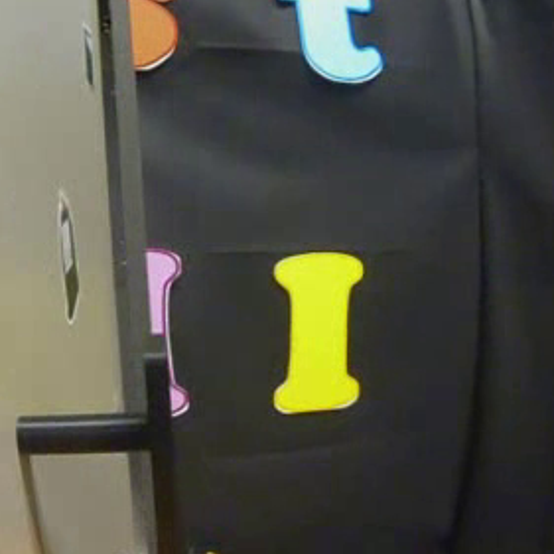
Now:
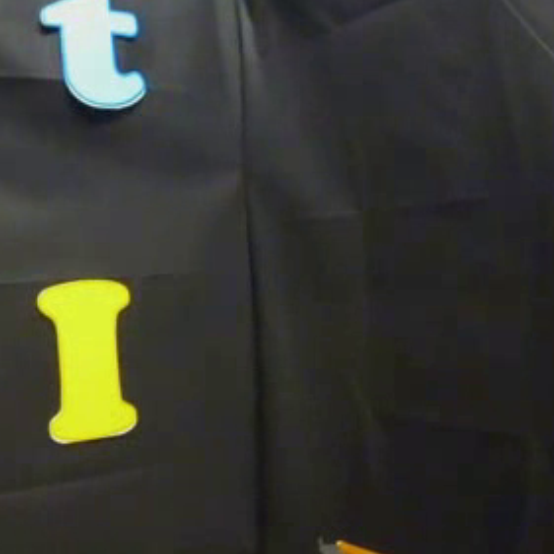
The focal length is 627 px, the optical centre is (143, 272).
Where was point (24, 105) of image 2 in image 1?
[262, 76]
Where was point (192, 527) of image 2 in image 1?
[398, 505]
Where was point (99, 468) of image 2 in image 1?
[318, 440]
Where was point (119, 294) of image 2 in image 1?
[353, 269]
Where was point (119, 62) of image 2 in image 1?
[355, 37]
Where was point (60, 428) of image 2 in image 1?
[284, 398]
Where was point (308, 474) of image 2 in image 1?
[516, 461]
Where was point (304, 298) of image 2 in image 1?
[533, 283]
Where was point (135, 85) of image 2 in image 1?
[372, 61]
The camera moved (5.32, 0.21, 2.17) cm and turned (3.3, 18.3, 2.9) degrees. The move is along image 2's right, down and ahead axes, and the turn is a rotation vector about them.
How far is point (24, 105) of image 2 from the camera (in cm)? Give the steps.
Match in image 1: (262, 76)
Lens distortion: too large to triangulate
Depth by eye: about 87.4 cm
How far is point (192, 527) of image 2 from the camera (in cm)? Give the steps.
Match in image 1: (398, 505)
Lens distortion: too large to triangulate
Depth by eye: about 94.7 cm
